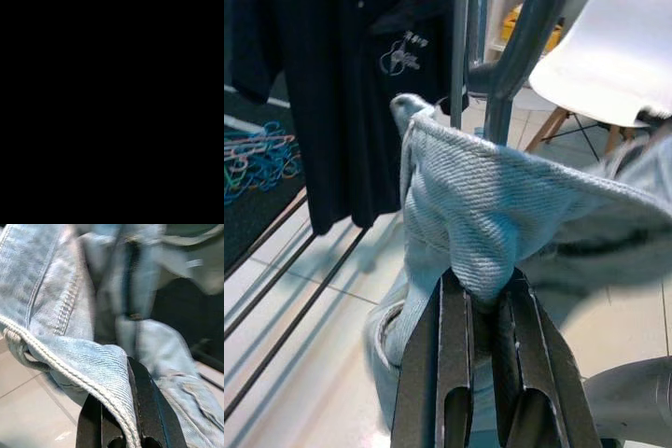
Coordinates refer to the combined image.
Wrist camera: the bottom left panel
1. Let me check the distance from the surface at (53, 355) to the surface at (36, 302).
5.4 centimeters.
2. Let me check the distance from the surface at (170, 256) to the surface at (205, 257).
7.4 centimeters.
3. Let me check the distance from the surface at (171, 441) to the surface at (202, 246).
53.9 centimeters.
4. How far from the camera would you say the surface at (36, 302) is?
11.9 centimeters.
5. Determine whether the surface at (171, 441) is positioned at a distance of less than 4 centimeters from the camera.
No.
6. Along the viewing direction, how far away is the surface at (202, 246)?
51.8 centimeters.
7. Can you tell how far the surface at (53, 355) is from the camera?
7.5 centimeters.
